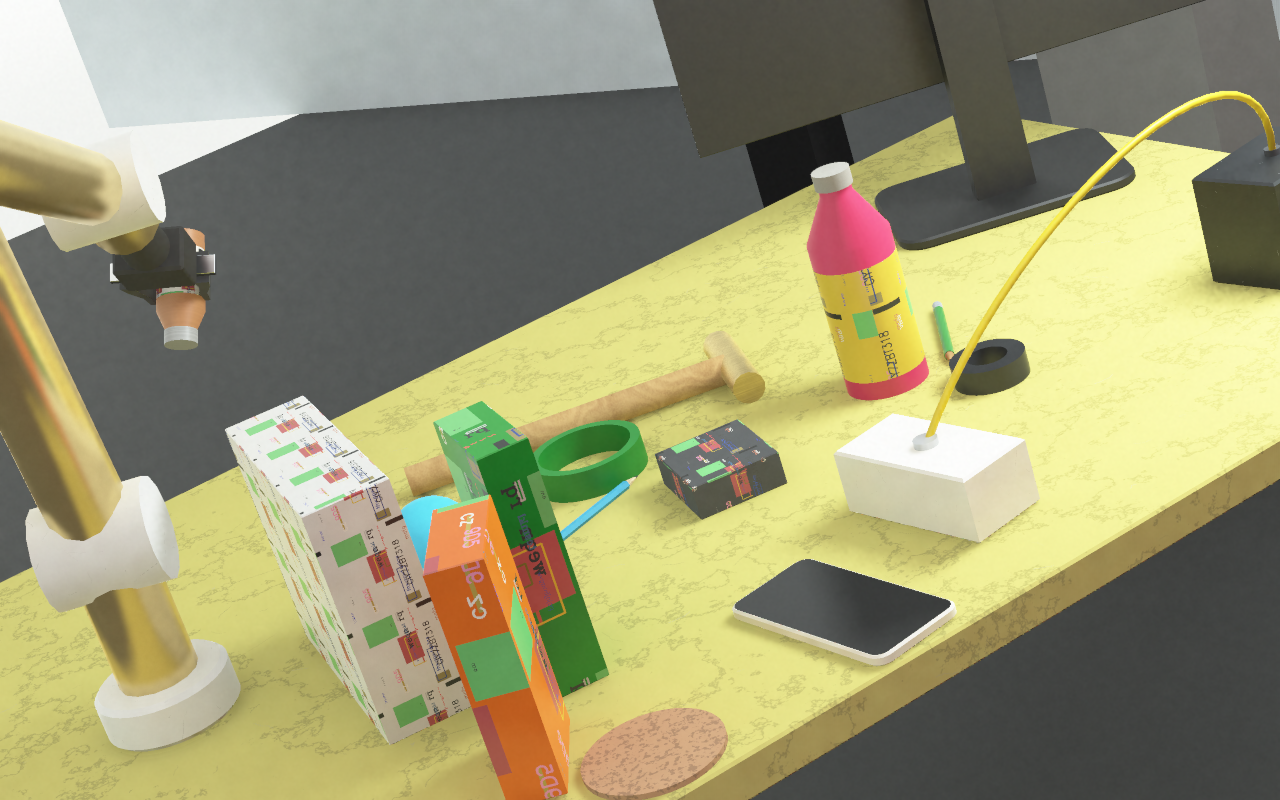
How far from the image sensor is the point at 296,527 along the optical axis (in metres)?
1.577

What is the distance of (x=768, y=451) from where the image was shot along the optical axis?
5.845 feet

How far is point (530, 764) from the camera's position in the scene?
57.89 inches

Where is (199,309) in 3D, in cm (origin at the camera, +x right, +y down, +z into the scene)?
(-39.3, -8.1, 215.0)

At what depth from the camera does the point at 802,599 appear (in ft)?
5.250

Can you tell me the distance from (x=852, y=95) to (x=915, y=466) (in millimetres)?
618

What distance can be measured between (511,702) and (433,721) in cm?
16.9

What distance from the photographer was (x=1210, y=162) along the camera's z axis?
6.988 ft

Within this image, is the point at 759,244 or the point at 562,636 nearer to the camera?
the point at 562,636

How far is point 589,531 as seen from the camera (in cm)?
181.3

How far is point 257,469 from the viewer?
5.387 ft

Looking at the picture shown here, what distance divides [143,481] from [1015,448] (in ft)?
1.972

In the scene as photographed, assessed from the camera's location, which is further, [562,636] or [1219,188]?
[1219,188]

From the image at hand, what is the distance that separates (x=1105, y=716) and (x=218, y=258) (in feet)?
10.099

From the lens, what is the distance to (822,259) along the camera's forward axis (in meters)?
1.840

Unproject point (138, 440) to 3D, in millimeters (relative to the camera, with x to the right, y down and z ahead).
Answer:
(-908, 73, 4362)
